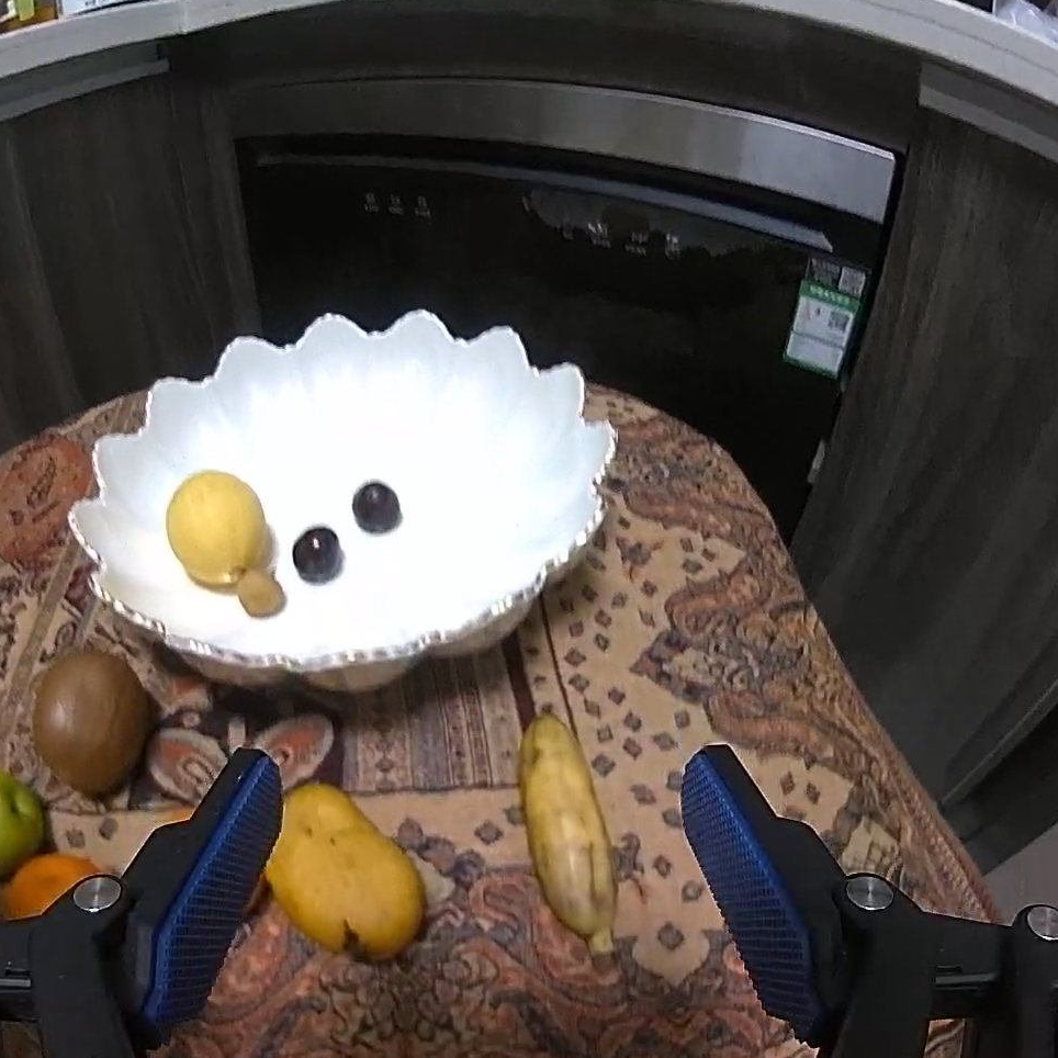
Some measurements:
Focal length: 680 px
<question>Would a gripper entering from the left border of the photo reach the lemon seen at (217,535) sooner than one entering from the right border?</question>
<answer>yes</answer>
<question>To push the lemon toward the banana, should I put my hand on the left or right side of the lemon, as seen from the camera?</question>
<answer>left</answer>
